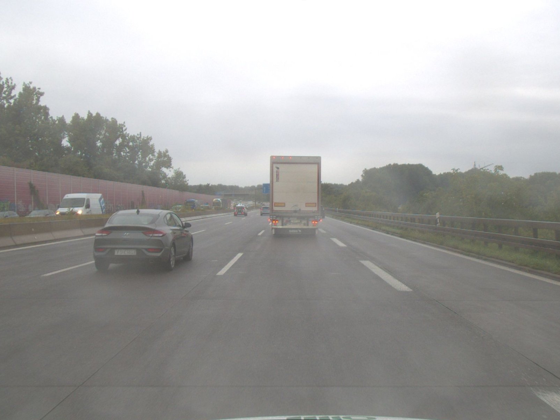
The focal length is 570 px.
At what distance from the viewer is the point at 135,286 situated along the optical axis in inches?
443

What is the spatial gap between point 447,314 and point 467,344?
6.36ft

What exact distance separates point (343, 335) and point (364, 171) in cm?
2121

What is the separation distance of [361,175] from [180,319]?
808 inches

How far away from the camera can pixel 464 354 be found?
6.02 m

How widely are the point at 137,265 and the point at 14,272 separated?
3.72m

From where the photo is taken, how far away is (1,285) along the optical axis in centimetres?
1160

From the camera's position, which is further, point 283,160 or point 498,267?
point 283,160

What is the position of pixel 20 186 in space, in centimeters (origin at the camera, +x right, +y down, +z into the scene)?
(-3031, -263, 6732)

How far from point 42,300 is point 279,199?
1900 cm

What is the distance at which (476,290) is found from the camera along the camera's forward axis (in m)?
10.6

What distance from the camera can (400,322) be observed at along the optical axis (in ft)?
24.7

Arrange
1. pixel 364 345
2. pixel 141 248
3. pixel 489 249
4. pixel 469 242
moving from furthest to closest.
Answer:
pixel 469 242 > pixel 489 249 > pixel 141 248 > pixel 364 345

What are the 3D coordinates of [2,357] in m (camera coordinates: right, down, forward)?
(-2.82, 1.43, 5.88)

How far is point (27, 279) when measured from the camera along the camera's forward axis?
39.5 ft

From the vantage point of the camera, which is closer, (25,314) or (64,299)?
(25,314)

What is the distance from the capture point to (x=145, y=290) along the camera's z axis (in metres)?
10.9

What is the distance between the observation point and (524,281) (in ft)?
39.7

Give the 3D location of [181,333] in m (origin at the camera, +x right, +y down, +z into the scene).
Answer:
(-1.21, 1.44, 7.00)

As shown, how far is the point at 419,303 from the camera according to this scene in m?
9.12

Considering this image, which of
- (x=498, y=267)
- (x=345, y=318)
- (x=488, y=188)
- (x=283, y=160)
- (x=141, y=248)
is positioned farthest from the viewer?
(x=488, y=188)

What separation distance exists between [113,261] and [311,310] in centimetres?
470

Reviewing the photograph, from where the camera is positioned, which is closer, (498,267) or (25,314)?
(25,314)
